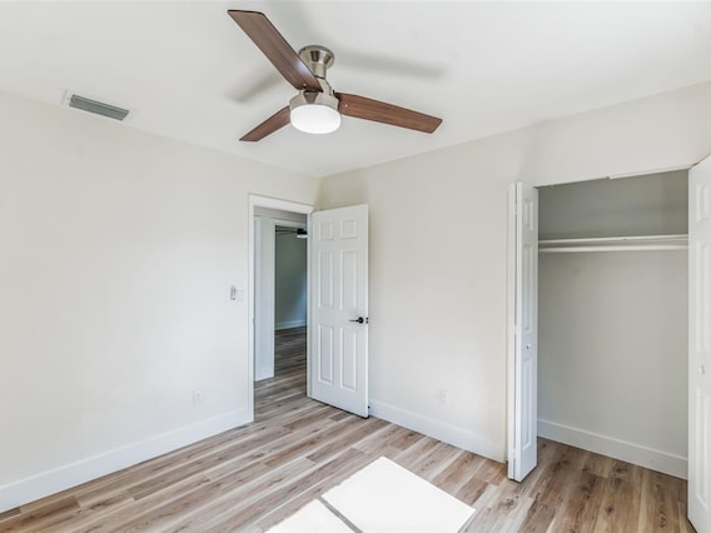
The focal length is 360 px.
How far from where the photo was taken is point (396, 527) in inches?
78.9

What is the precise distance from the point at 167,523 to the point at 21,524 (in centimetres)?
81

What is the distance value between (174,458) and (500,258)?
297 cm

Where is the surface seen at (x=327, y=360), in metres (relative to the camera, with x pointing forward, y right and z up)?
(3.88, -0.31, -1.03)

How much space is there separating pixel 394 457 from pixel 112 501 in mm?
1931

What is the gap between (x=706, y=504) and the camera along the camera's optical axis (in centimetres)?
184

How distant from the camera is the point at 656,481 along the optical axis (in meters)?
2.49

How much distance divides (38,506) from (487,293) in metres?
3.32

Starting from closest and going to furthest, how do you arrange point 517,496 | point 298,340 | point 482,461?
point 517,496 < point 482,461 < point 298,340

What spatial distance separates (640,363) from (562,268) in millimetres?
899

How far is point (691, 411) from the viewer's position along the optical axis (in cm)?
205

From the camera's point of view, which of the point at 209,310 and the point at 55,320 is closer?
the point at 55,320

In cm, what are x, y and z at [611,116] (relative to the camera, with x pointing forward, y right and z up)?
(229, 164, 96)

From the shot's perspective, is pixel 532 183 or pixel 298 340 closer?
pixel 532 183

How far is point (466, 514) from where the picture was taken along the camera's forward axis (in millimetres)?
2143

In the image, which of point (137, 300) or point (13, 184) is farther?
point (137, 300)

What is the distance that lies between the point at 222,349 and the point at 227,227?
1116mm

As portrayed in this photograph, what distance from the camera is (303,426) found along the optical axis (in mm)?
3365

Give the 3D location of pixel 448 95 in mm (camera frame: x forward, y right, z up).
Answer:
(2193, 573, 1050)

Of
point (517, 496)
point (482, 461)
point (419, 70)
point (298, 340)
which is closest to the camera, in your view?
point (419, 70)

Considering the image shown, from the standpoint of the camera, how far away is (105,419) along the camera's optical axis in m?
2.56

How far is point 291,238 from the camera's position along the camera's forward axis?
346 inches

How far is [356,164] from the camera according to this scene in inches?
143
